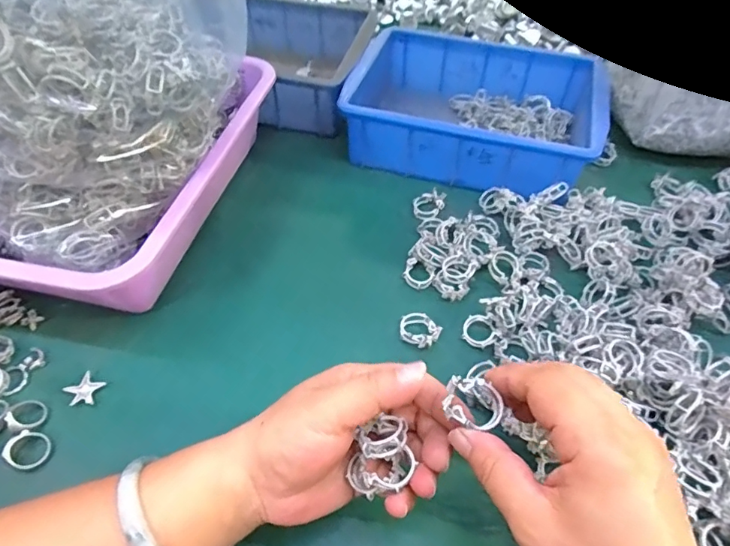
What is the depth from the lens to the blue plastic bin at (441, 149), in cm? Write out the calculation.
Opposite edges: (339, 94), (608, 137)
Real size across the line of sight ≈ 29.2 cm
Size in pixels = √((608 − 339)² + (137 − 94)²) = 272 px
Focal length ≈ 480 px
Distance from the camera = focal length × real size ÷ size in pixels = 480 × 29.2 ÷ 272 = 51.5 cm
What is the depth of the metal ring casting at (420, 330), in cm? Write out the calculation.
Opposite edges: (398, 330), (442, 330)
Real size across the line of sight ≈ 3.4 cm
Size in pixels = 442 − 398 = 44 px
Distance from the camera = focal length × real size ÷ size in pixels = 480 × 3.4 ÷ 44 = 37.1 cm
